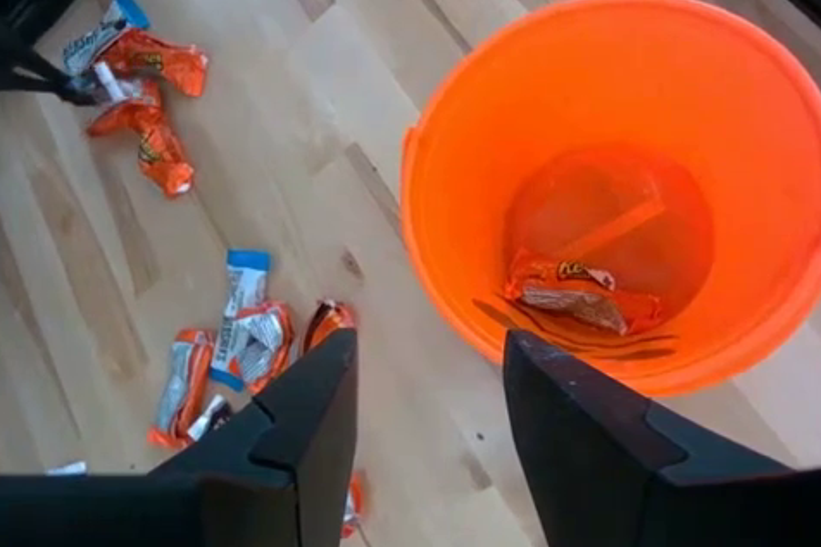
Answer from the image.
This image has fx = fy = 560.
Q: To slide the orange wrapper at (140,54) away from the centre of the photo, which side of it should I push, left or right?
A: right
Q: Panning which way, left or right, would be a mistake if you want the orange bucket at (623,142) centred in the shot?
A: left
